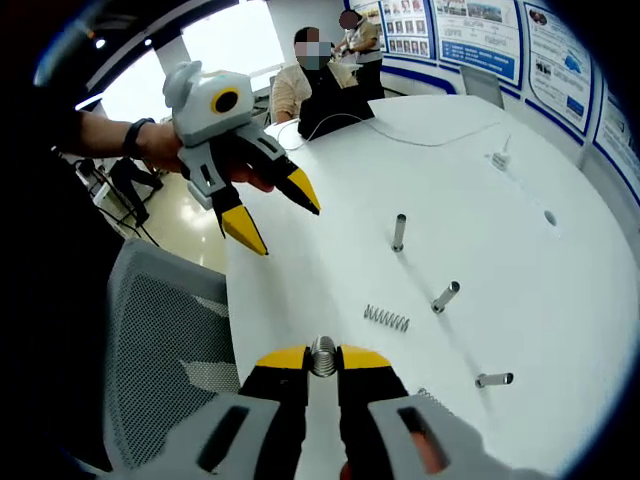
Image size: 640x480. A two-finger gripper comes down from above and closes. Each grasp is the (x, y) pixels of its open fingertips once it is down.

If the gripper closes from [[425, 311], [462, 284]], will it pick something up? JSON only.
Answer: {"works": true}

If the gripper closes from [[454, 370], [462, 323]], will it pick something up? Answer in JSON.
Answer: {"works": false, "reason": "misses"}

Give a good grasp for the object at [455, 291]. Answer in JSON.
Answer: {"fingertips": [[441, 320], [449, 278]]}

